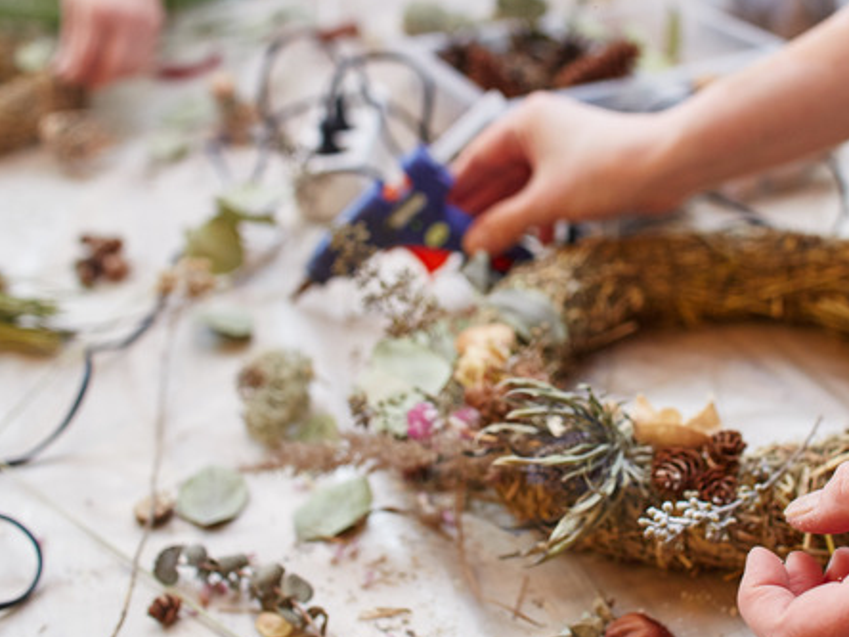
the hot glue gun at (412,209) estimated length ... 16.2 centimetres.
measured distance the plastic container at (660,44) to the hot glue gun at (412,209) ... 39.7 centimetres.
